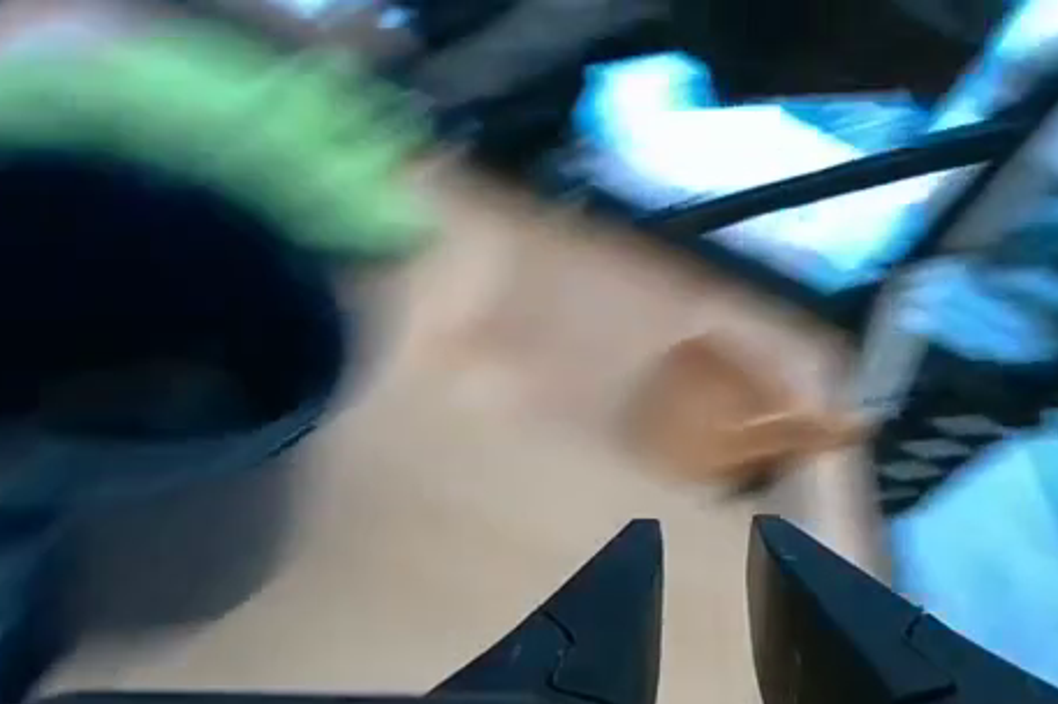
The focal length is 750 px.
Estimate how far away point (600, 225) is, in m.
0.669
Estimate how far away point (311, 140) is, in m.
0.539
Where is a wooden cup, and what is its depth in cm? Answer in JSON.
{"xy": [707, 406], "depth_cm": 50.2}
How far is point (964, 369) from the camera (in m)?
0.802
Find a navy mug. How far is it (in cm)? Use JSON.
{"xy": [91, 380], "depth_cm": 21.7}
